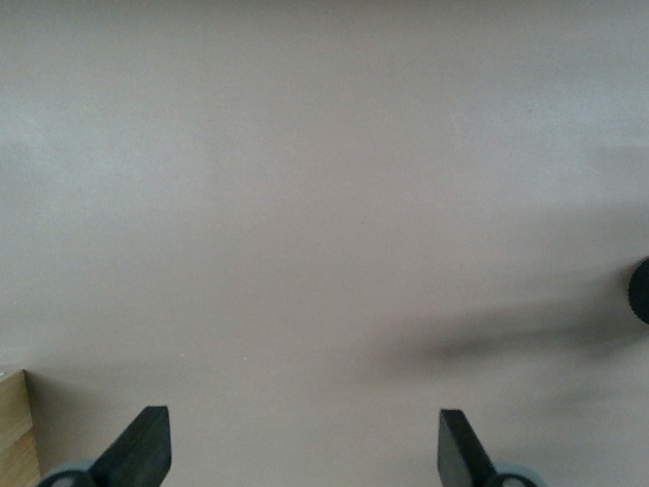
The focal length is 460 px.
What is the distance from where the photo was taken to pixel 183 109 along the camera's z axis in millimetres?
533

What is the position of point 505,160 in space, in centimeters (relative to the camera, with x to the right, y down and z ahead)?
(21.6, -9.9, 53.9)

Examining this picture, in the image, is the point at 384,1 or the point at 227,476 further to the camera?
the point at 227,476

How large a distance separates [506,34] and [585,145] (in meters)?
0.162

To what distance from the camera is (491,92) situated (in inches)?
20.88

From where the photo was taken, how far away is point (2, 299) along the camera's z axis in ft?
1.827

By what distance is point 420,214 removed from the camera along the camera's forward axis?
0.546 meters

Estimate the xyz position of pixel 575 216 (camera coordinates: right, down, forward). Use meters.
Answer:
(0.306, -0.032, 0.547)

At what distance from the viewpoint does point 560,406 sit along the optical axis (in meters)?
0.575

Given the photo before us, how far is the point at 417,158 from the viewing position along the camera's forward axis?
539mm

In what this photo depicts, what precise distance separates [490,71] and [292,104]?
0.763 ft

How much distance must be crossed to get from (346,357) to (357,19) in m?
0.399

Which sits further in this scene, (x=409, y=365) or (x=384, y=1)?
(x=409, y=365)

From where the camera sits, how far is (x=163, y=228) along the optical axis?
548 millimetres

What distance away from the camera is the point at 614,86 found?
53.0cm

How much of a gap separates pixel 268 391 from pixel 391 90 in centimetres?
39.4

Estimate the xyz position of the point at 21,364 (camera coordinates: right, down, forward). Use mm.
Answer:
(-372, 149, 566)

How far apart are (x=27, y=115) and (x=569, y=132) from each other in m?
0.632

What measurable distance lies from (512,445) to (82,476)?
0.582m

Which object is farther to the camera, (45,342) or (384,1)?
(45,342)

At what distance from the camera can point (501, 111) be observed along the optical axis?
20.98 inches
